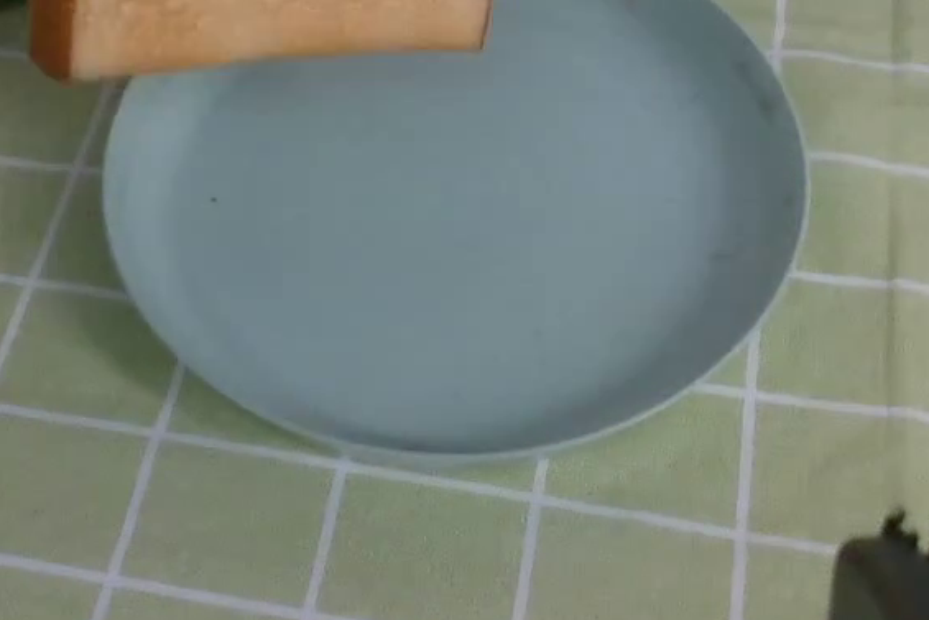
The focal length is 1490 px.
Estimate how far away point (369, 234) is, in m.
0.408
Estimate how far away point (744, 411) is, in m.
0.372
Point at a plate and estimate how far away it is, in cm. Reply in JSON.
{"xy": [459, 245], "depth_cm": 40.4}
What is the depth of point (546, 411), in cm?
37.2
